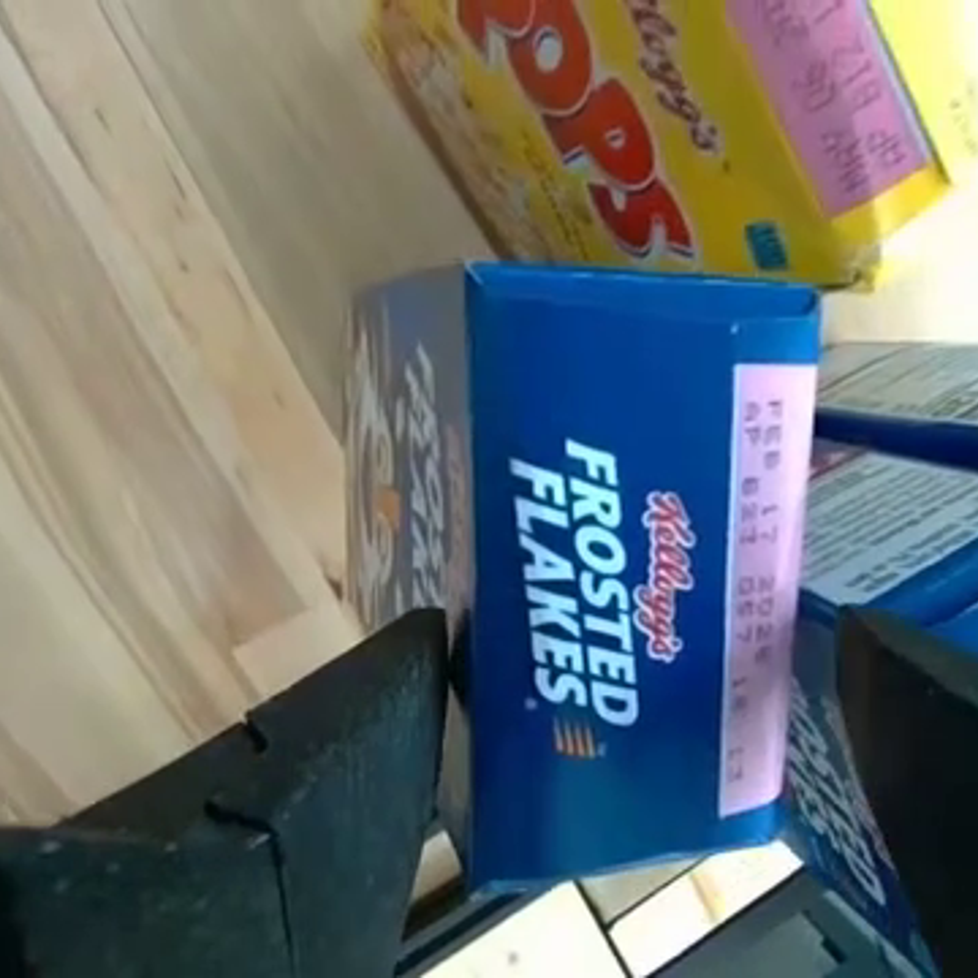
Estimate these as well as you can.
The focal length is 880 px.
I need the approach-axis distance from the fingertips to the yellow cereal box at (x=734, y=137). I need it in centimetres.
1.9
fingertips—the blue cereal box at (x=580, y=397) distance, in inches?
1.3
